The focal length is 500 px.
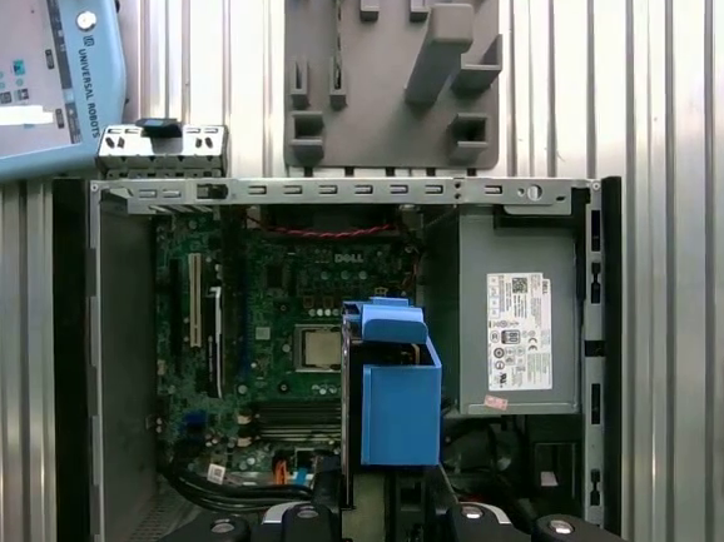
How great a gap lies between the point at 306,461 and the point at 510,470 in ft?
0.637

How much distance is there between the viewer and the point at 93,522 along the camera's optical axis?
0.305 meters

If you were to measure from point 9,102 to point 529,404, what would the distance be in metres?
0.509

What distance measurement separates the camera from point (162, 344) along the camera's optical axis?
45.7 cm

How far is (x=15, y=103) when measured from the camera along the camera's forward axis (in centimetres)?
44.3

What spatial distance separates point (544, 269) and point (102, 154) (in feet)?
1.027

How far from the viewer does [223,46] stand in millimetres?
480

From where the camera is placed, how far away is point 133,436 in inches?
16.13

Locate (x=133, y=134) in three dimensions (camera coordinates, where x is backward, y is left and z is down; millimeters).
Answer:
(-349, 163, -97)

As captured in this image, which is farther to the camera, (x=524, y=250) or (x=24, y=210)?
(x=24, y=210)

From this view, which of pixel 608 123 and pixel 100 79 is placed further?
pixel 608 123

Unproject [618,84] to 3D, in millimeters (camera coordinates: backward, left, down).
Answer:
(-495, -254, -185)

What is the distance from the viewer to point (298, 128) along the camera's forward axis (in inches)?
17.72

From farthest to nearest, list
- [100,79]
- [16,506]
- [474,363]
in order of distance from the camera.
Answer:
1. [16,506]
2. [100,79]
3. [474,363]

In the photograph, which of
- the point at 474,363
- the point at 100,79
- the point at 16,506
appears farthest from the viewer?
the point at 16,506

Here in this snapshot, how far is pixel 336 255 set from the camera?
0.464m

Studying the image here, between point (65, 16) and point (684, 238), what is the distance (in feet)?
2.031

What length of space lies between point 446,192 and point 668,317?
0.324m

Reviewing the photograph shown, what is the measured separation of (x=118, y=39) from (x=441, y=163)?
31.7cm

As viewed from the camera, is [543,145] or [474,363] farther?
[543,145]

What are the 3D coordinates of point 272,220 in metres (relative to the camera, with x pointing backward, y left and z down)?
(-0.330, 0.060, -0.033)

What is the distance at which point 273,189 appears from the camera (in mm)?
308

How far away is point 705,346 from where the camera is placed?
1.619ft
